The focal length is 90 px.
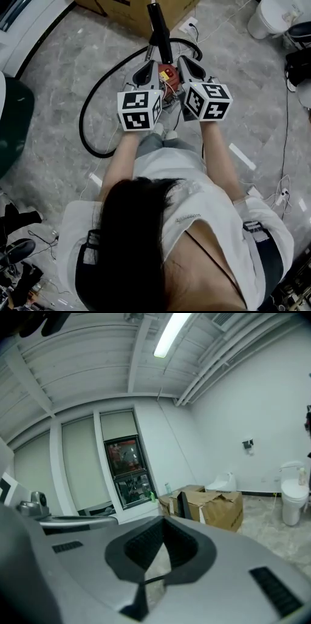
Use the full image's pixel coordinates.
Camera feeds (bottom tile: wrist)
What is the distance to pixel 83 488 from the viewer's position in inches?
58.55

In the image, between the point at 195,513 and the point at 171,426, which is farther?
the point at 171,426

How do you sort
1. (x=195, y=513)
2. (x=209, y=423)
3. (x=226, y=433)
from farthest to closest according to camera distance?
(x=209, y=423) → (x=226, y=433) → (x=195, y=513)

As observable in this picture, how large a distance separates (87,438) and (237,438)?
2868mm

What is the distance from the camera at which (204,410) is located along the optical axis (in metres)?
1.735

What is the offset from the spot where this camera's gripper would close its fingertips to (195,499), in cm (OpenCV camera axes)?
(35.7, 22.9, 66.1)

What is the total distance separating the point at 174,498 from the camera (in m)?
0.998

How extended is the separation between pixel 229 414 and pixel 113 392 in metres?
2.252

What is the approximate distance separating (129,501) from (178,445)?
1.573 metres

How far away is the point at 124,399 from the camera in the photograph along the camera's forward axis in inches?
66.47

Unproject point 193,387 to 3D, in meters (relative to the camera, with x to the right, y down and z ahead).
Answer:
(0.784, -1.752, 1.500)

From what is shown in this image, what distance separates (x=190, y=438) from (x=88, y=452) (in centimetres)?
221.8

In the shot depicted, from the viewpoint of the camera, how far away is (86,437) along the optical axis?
61.96 inches

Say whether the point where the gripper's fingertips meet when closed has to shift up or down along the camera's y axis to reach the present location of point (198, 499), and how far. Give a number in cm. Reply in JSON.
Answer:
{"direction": "down", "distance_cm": 22.4}

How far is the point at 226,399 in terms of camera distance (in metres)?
1.188

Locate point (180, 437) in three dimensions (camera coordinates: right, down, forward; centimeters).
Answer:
(55.8, -70.8, 195.2)

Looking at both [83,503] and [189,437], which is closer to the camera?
[83,503]

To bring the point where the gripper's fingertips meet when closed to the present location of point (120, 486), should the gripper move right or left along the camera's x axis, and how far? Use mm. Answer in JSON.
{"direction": "left", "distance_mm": 692}

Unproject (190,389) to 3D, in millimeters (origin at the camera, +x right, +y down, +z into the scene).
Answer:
(753, -1786, 1601)

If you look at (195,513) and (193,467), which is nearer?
(195,513)

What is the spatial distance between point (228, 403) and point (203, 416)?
0.666 metres

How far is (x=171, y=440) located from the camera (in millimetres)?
1878

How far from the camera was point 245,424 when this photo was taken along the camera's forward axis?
3.454ft

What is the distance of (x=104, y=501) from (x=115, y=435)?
1313mm

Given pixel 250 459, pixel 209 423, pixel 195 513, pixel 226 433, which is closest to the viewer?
pixel 195 513

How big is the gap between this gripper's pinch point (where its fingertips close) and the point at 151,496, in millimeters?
1718

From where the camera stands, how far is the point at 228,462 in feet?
5.161
